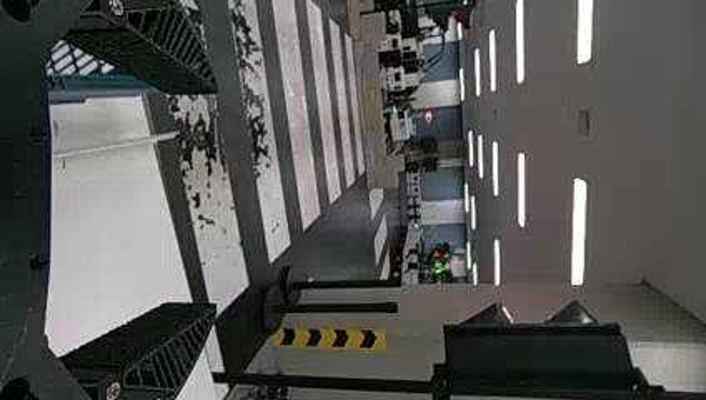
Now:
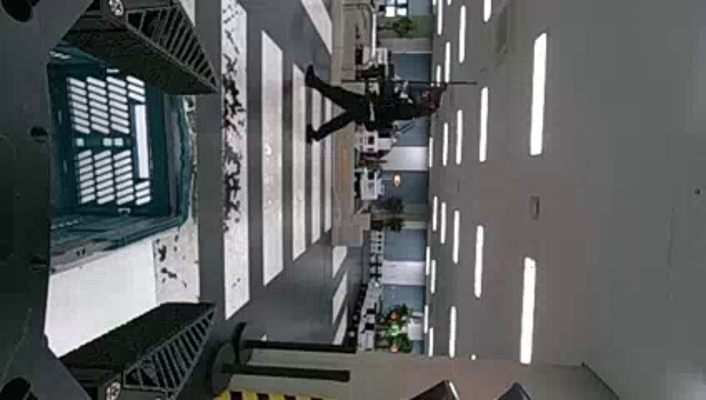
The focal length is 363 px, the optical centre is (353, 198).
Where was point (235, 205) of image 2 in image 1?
[264, 150]
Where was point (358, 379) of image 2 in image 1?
[406, 309]
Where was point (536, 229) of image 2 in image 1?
[586, 146]
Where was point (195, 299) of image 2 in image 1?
[237, 244]
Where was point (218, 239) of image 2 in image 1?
[251, 185]
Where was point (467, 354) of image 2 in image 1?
[514, 280]
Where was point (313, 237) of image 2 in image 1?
[348, 181]
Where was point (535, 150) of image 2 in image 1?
[583, 58]
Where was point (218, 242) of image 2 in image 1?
[252, 188]
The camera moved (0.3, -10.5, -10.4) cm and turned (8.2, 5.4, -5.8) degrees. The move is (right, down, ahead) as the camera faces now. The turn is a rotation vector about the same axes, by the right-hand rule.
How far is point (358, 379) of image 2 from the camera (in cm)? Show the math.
Same point in image 1: (406, 309)
Lens distortion: small
Without the rotation = (406, 309) rotated by (-8.2, -5.4, 5.8) degrees = (359, 371)
Shift in y = 371 - 379 = -8 px, too small to triangulate
Depth by eye: about 267.8 cm
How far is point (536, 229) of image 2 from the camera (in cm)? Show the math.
Same point in image 1: (586, 146)
Lens distortion: small
Without the rotation = (586, 146) rotated by (-8.2, -5.4, 5.8) degrees = (540, 220)
Shift in y = 220 - 229 = -9 px, too small to triangulate
Depth by eye: about 387.6 cm
